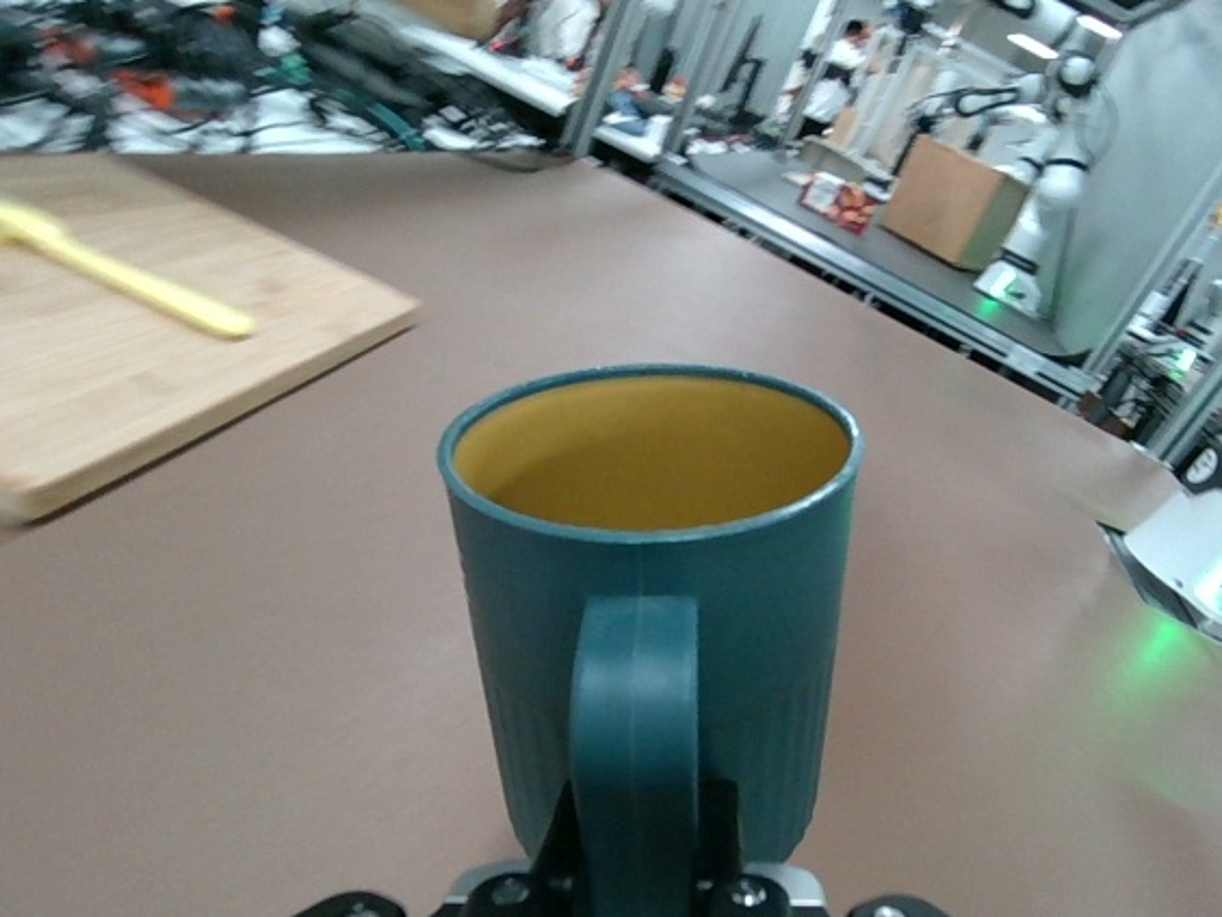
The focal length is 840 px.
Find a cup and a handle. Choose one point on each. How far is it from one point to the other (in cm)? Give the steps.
Cup: pixel (653, 569), depth ≈ 11.8 cm
Handle: pixel (633, 742), depth ≈ 10.5 cm
Gap in the image plane ≈ 2.1 cm
Depth gap = 11.8 − 10.5 = 1.3 cm
Total distance = √(gap in the image plane² + depth gap²) = √(2.1² + 1.3²) = 2.5 cm
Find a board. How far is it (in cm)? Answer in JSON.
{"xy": [87, 391], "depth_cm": 35.9}
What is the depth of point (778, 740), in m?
0.143
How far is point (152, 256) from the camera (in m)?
0.481
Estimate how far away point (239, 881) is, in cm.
23.5
